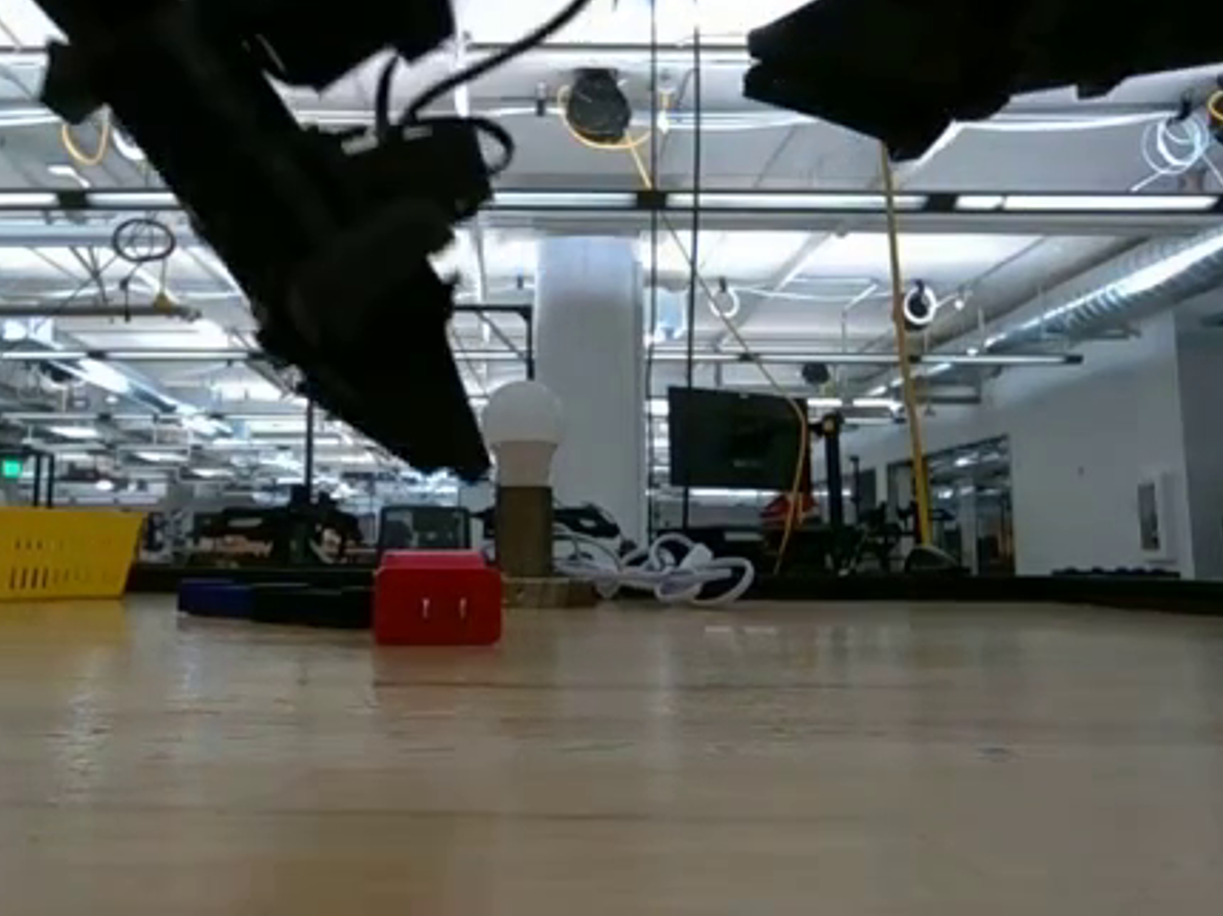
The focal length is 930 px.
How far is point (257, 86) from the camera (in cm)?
34.6
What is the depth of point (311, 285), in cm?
28.1
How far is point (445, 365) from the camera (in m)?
0.335
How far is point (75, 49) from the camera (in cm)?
33.7
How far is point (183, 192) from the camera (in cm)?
34.8
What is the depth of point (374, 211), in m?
0.287
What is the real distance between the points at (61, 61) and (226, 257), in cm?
8.9
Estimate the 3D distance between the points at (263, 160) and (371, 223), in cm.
8.0
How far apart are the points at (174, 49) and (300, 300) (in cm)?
12.4
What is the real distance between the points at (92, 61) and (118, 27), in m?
0.017
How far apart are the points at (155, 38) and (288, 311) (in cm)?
12.8
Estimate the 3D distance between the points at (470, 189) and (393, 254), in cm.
9.1
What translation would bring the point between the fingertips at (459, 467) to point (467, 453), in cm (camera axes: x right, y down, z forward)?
0.5, -0.6, -4.2
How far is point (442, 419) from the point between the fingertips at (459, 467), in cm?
5.3
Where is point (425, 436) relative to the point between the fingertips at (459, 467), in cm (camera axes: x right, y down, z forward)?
-1.0, -1.2, -5.1
